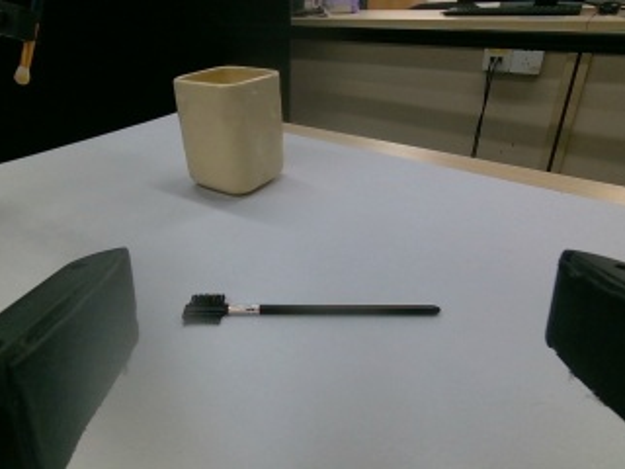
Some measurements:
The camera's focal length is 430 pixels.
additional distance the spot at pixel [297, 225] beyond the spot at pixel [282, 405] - 16.0 centimeters.
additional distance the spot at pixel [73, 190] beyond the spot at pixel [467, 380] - 22.5 centimeters.
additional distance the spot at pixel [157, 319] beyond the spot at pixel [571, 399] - 5.8 centimeters.
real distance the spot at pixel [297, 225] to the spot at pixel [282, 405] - 18.5 centimeters.
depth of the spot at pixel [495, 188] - 42.6 centimeters.
